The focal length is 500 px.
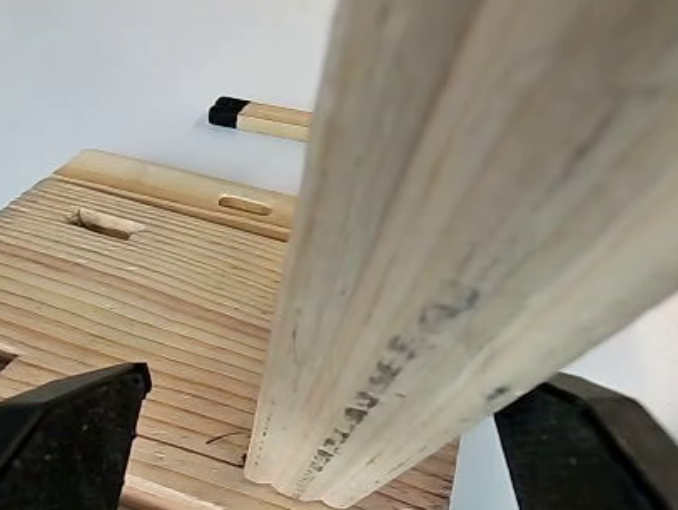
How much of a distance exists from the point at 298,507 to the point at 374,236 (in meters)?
0.12

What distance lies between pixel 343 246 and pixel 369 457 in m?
0.06

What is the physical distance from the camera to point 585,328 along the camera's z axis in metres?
0.06

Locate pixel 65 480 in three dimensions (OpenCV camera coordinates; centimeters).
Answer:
(-3.8, 3.1, 6.3)

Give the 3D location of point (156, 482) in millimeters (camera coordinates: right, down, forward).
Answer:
(-57, 71, 146)

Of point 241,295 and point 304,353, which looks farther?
point 241,295

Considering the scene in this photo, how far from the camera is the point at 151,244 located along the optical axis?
0.24m

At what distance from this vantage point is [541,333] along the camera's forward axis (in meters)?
0.06

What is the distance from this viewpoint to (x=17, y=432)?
0.191 ft

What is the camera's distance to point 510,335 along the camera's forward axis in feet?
0.21

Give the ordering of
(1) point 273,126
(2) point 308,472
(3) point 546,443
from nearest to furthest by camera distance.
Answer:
(3) point 546,443
(2) point 308,472
(1) point 273,126

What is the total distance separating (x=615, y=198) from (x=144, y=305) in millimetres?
197

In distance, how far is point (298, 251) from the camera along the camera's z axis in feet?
0.23

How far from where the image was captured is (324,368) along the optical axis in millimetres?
83

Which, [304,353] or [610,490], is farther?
[304,353]

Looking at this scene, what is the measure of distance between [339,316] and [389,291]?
0.01m

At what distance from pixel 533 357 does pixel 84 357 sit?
0.17 metres

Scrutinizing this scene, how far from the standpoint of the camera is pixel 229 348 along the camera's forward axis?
0.665 ft

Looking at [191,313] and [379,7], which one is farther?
[191,313]

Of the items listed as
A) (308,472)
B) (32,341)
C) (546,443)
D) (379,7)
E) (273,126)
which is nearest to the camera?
(379,7)

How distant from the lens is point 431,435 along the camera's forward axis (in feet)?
0.29

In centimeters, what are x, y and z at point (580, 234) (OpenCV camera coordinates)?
(2.4, -0.2, 5.4)

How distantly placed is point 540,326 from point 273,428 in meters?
0.07
